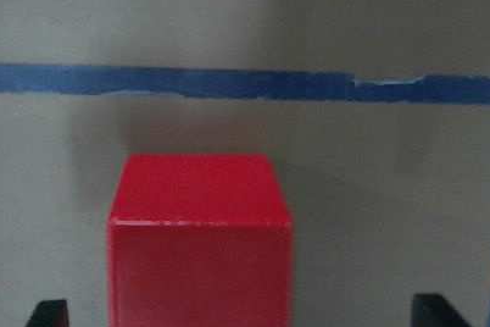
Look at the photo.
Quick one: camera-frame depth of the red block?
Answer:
0.15 meters.
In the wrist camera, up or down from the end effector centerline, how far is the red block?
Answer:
Up: 0.03 meters.
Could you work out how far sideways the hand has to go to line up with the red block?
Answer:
Left: 0.01 meters.
